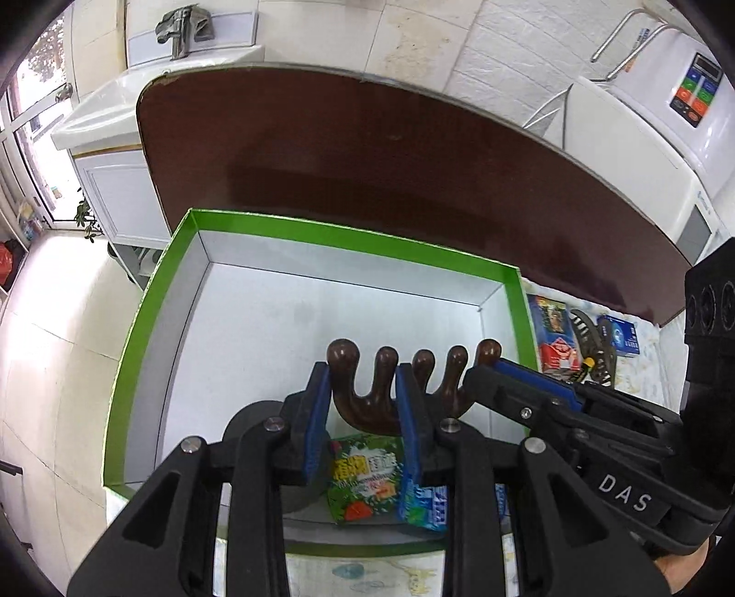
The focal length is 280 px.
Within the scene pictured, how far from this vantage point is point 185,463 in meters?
0.06

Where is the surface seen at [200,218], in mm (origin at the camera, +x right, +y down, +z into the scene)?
(-127, -62, 180)

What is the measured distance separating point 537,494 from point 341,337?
186 millimetres

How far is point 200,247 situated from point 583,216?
0.33 metres

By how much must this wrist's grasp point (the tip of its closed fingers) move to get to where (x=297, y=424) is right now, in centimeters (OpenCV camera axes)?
(-2.2, 0.3, -5.1)

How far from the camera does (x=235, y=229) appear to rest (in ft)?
0.63

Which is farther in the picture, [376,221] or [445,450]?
[376,221]

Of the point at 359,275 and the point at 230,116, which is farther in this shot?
the point at 359,275

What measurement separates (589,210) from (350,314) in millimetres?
232

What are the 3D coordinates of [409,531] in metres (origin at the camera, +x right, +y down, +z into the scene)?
(0.029, 0.165, 0.151)

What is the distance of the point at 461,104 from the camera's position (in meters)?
0.13

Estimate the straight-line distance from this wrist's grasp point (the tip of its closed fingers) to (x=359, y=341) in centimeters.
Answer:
9.2

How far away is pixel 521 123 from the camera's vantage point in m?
0.55

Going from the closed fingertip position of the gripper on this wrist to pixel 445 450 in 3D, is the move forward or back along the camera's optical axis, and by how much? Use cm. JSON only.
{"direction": "back", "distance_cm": 6.0}

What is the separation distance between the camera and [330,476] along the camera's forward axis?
14.3cm

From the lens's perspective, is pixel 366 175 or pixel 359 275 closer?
pixel 366 175

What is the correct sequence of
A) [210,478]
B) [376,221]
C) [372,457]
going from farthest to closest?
[376,221] → [372,457] → [210,478]

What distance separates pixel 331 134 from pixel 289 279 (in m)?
0.12

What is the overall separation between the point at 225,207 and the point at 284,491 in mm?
221

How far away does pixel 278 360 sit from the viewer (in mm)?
200

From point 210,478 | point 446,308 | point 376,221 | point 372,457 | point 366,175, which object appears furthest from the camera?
point 446,308

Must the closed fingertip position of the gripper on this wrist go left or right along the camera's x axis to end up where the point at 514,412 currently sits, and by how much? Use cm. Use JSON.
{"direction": "right", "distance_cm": 6.1}

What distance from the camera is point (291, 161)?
0.581 ft

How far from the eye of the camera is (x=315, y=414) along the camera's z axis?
0.280 ft

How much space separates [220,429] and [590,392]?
0.746 feet

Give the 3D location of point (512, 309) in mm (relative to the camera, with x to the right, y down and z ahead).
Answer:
(118, 7, 211)

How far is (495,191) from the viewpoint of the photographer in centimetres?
18.6
